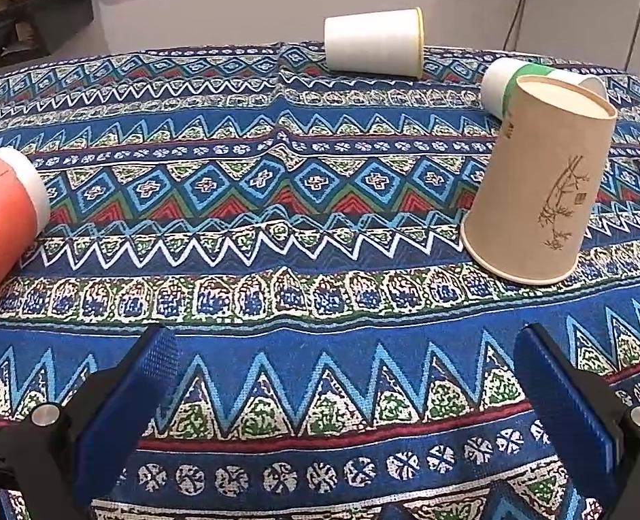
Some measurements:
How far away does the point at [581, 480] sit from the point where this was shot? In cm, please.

The depth is 6.7 cm.

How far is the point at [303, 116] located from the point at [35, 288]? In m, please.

Approximately 0.226 m.

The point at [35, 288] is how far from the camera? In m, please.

It's roughly 0.177 m from the lens.

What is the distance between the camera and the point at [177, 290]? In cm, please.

18.4 cm or so.

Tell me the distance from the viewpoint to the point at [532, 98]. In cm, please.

It's roughly 14.9 cm from the lens.

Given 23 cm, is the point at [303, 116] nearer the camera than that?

nope

